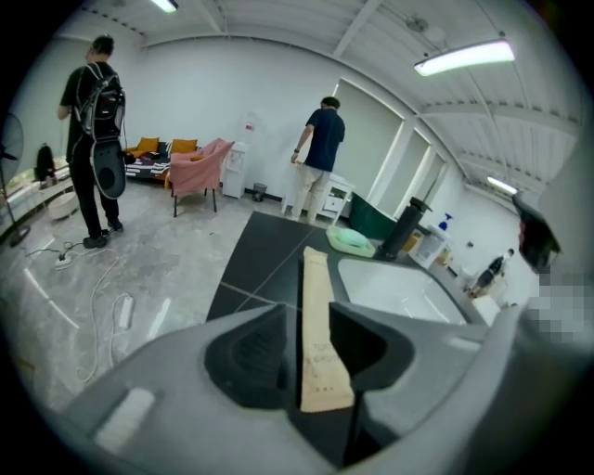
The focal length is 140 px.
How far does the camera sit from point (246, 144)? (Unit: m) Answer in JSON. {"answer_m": 1.65}
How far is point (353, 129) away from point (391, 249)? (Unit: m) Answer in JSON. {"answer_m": 2.54}
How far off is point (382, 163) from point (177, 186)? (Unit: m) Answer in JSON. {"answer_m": 3.26}
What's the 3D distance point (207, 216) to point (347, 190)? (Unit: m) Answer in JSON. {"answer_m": 1.94}
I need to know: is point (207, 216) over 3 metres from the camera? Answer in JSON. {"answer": false}
